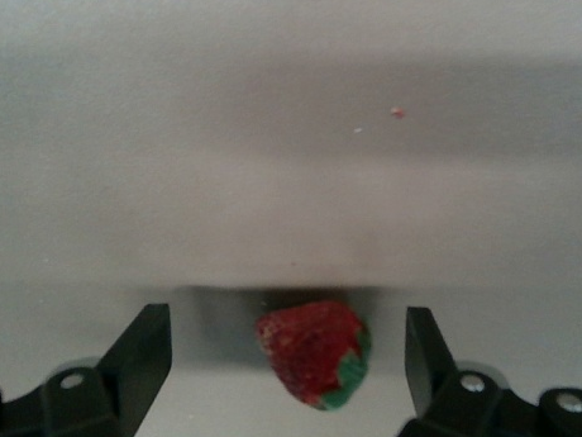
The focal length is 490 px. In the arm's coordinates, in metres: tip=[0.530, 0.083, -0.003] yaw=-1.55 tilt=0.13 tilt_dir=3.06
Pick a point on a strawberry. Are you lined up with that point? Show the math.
Strawberry: at (314, 343)
Spot straight below the gripper: (292, 324)
Gap right in the image ≈ 0.007 m
Gap up in the image ≈ 0.006 m, after correcting for the viewing angle (in raw pixels, the point is below the landing spot)
Image right, in the arm's axes = (cos(yaw), sin(yaw)) = (cos(-1.55), sin(-1.55)) = (0.021, -1.000)
Image up, in the arm's axes = (-sin(yaw), cos(yaw)) = (1.000, 0.021)
Move = gap right × image right + gap up × image up = 0.007 × (0.021, -1.000) + 0.006 × (1.000, 0.021) = (0.006, -0.007) m
New position = tip + move = (0.530, 0.083) + (0.006, -0.007) = (0.536, 0.076) m
Length of the move = √(0.006² + (-0.007)²) = 0.009 m
Lined up (within 0.02 m)? 0.009 < 0.02, so yes
